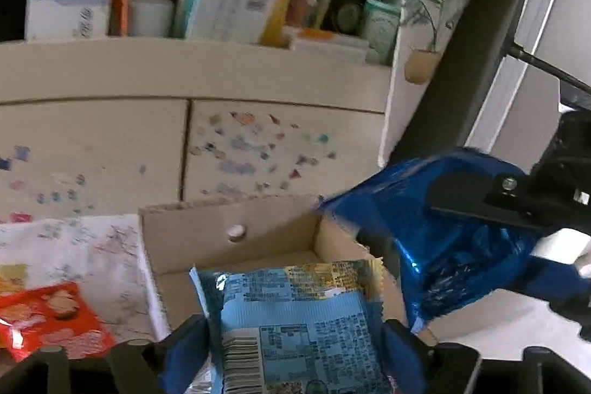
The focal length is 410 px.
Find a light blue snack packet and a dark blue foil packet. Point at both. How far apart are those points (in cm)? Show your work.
Light blue snack packet: pixel (296, 333), depth ≈ 12.6 cm
Dark blue foil packet: pixel (456, 259), depth ≈ 12.9 cm
Offset in the image plane ≈ 5.8 cm
Depth offset = 12.9 - 12.6 = 0.3 cm
Distance = sqrt(offset in the image plane^2 + depth offset^2) = sqrt(5.8^2 + 0.3^2) = 5.8 cm
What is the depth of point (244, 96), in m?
0.394
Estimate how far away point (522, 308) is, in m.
0.850
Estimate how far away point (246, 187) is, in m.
0.469
